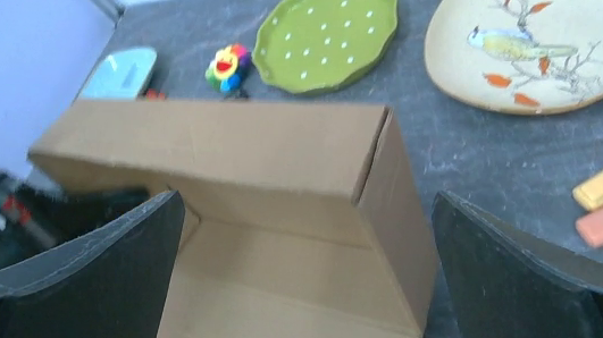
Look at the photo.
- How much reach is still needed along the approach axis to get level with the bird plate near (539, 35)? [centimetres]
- 28.2 cm
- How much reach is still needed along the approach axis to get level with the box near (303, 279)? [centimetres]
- 7.9 cm
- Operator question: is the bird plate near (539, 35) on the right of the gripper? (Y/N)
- Y
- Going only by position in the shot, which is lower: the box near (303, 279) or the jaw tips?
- the box near (303, 279)
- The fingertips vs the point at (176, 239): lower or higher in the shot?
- higher
